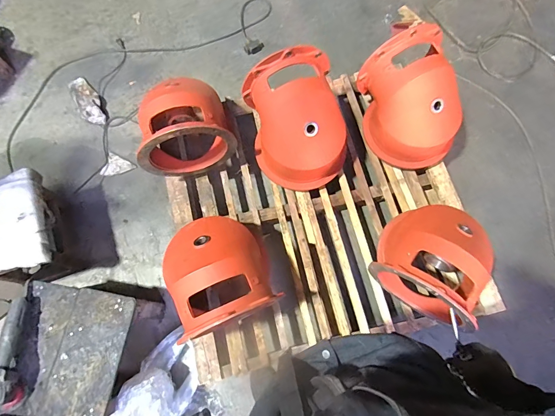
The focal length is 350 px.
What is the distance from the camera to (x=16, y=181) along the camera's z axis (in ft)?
3.929

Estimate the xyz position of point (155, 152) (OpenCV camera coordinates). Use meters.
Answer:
(-0.443, -0.200, 1.267)

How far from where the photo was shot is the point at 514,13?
1.928m

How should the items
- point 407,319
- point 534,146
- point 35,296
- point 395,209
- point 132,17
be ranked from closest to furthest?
point 35,296 → point 407,319 → point 395,209 → point 534,146 → point 132,17

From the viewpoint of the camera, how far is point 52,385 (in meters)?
1.039

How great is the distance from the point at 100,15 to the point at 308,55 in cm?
144.7

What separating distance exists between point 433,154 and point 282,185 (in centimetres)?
59.6

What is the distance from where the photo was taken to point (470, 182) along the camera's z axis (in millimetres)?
1609

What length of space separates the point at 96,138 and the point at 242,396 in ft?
4.378

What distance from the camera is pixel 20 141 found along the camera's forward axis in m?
1.680

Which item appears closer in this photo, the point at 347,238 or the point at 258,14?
the point at 347,238

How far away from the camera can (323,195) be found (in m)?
1.424

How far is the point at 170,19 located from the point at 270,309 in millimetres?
1672

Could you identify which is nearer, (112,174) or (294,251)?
(294,251)

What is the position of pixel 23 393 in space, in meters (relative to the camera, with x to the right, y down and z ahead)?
(-0.742, 0.542, 1.018)

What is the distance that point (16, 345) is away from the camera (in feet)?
3.343

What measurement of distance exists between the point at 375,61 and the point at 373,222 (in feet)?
1.996

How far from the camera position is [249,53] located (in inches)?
71.59

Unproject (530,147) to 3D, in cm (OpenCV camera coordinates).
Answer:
(112.8, -26.8, 154.8)

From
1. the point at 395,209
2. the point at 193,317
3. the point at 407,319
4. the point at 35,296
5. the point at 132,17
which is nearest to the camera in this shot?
the point at 193,317

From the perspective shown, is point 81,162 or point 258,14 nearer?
point 81,162

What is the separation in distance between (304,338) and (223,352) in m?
0.309

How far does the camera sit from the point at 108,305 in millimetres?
1097
